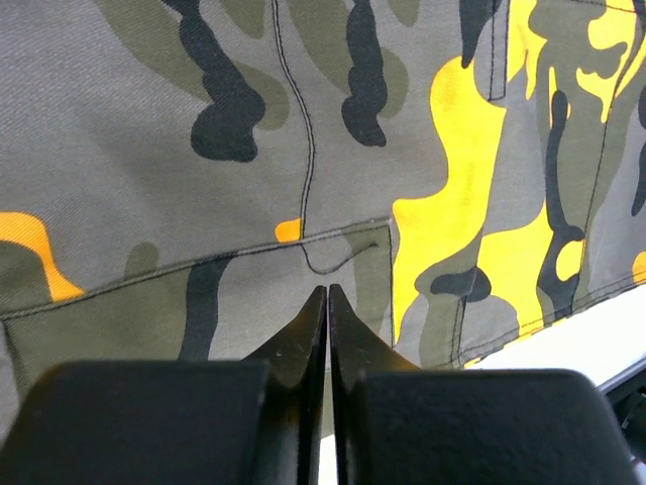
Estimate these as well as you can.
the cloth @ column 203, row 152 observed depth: 0.152 metres.
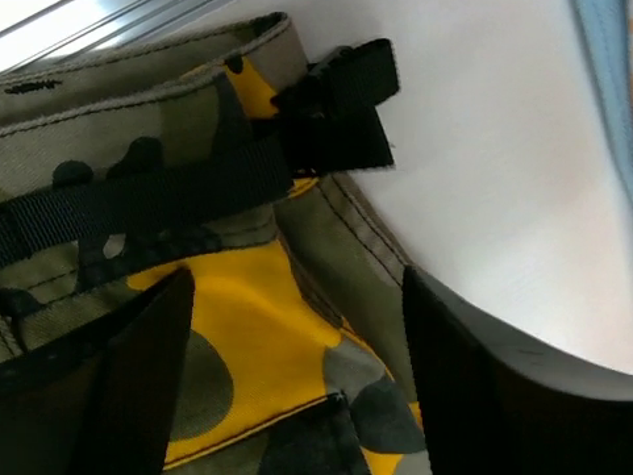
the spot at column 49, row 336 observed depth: 0.130 metres.
